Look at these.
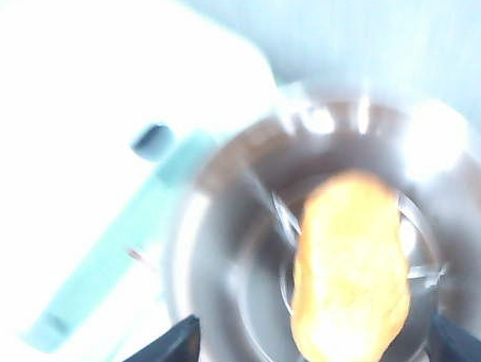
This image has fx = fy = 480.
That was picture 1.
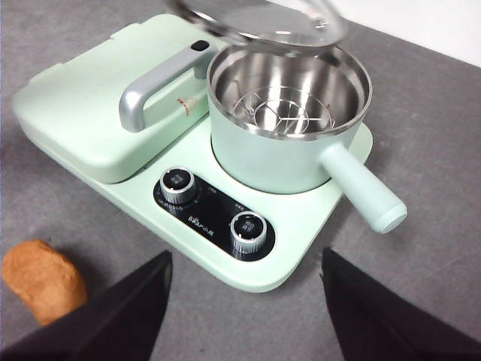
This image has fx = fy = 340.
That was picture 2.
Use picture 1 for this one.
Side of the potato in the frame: right.
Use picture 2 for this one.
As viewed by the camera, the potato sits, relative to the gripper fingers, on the left.
